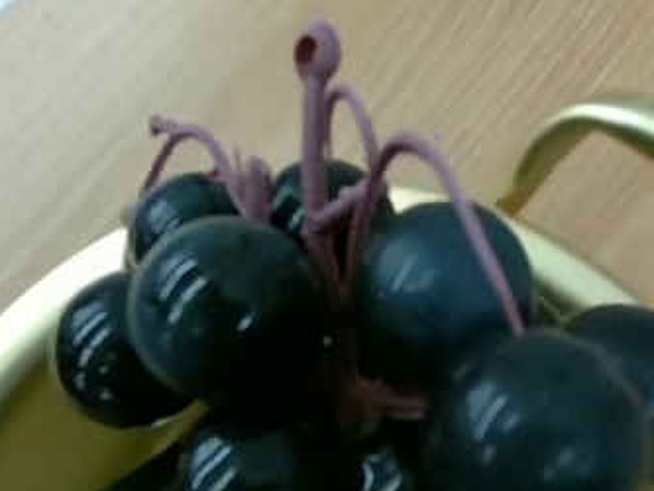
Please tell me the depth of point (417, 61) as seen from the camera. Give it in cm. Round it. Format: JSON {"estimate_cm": 23}
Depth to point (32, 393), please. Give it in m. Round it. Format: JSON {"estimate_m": 0.15}
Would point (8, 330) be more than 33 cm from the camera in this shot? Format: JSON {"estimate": false}
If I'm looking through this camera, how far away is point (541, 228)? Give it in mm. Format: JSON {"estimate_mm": 204}
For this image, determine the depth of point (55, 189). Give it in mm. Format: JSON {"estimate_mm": 241}
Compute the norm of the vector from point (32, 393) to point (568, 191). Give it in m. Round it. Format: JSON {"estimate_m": 0.14}
